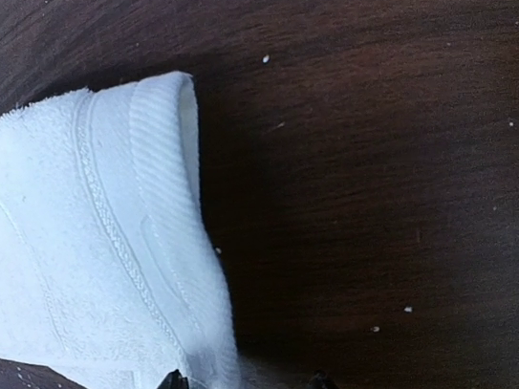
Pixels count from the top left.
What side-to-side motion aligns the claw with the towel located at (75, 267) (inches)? 2.4 in left
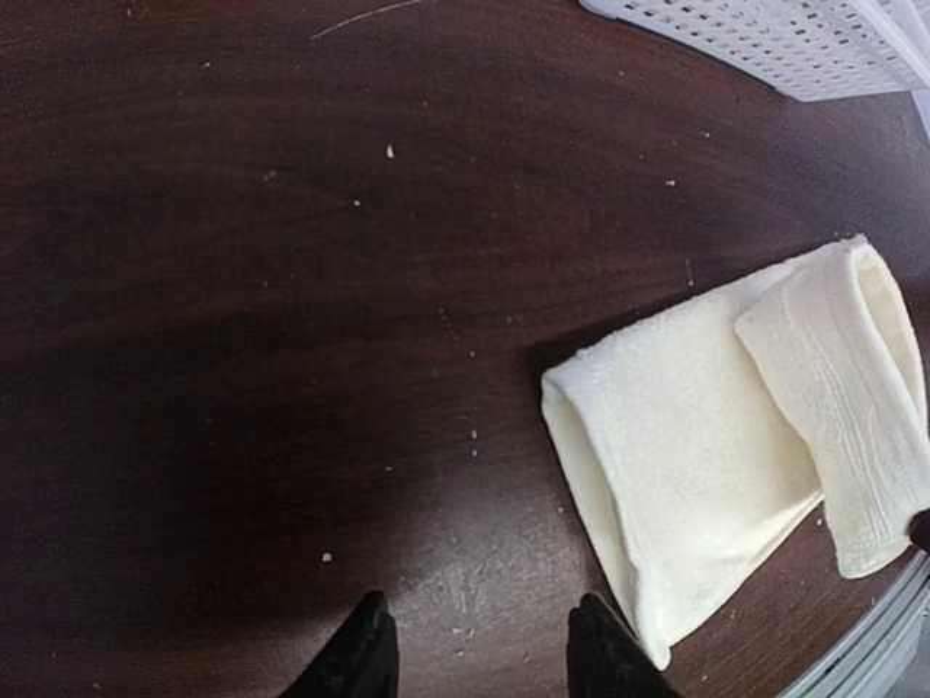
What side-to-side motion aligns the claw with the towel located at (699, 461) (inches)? 3.3 in right
